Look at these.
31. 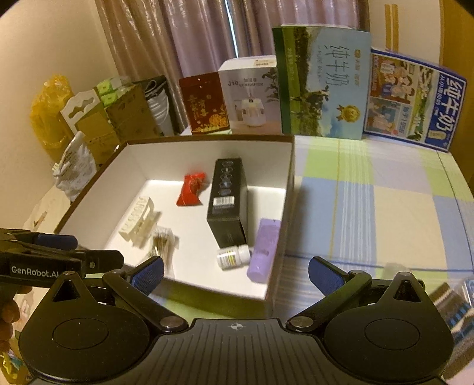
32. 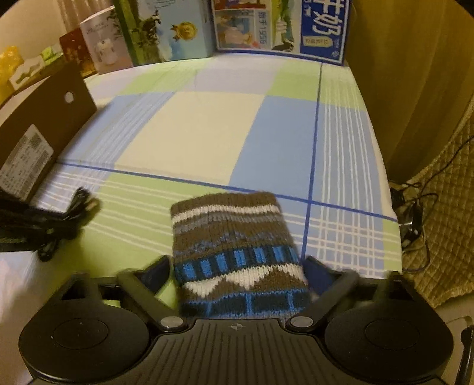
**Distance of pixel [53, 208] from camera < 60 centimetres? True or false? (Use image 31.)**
false

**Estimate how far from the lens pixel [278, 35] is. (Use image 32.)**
The depth of pixel [278, 35] is 34.9 centimetres.

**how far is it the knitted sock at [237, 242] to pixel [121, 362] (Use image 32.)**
The estimated distance from pixel [121, 362] to the knitted sock at [237, 242] is 10.0 centimetres.

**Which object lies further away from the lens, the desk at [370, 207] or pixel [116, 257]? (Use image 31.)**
When the desk at [370, 207] and pixel [116, 257] are compared by camera distance, the farther is the desk at [370, 207].

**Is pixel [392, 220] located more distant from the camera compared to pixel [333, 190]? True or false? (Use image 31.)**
false

